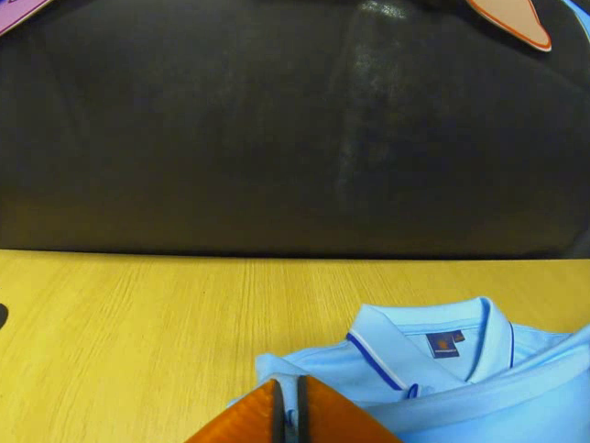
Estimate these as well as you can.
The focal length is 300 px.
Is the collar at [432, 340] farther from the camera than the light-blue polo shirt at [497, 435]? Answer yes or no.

Yes

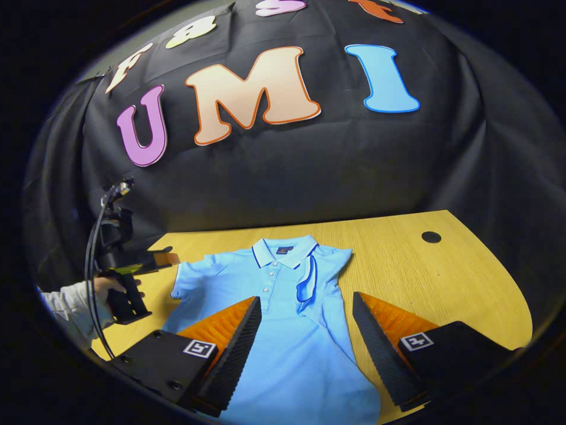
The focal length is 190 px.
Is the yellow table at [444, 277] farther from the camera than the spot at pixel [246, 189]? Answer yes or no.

No

